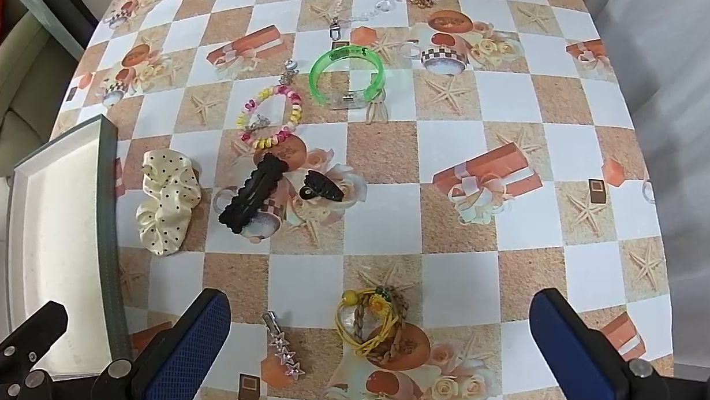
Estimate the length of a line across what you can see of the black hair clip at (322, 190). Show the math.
Physical size ~ 3.6 cm
Endpoints: (304, 182), (342, 199)
Apparent size = sqrt((342 - 304)**2 + (199 - 182)**2) = 42 px
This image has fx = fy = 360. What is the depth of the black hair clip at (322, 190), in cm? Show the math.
Distance = focal length * physical size / apparent size = 360 * 3.6 / 42 = 30.9 cm
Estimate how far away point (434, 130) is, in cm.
33.3
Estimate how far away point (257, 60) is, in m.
0.369
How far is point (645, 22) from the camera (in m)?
0.431
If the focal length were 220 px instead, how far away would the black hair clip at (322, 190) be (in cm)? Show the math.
Distance = focal length * physical size / apparent size = 220 * 3.6 / 42 = 18.9 cm
